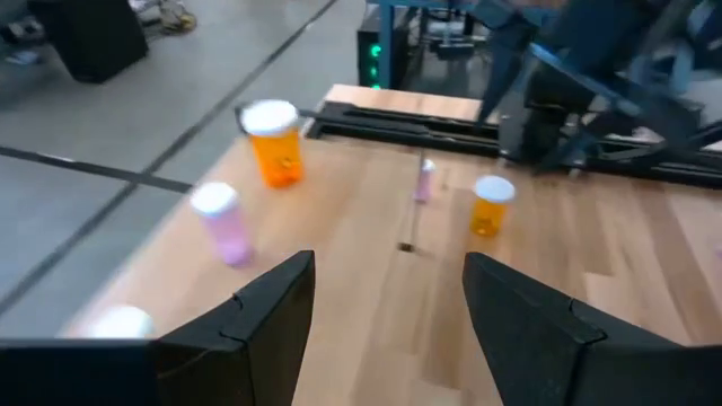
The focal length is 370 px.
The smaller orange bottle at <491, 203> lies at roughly 44 centimetres from the camera.
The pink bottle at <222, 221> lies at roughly 24 centimetres from the camera.
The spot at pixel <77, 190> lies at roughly 180 centimetres from the camera.
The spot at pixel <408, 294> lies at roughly 42 centimetres from the camera.
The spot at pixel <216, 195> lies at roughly 24 centimetres from the camera.
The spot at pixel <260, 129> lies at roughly 29 centimetres from the camera.
